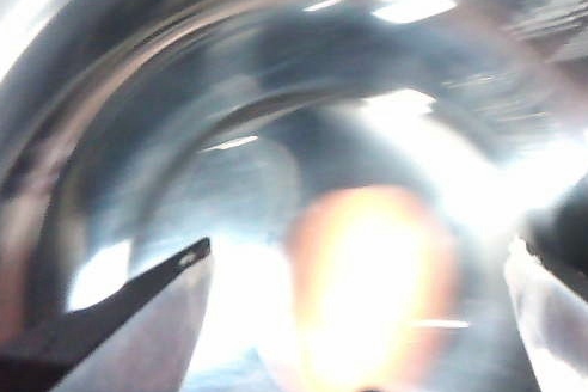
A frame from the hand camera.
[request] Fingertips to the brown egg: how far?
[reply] Looks like 0.024 m.
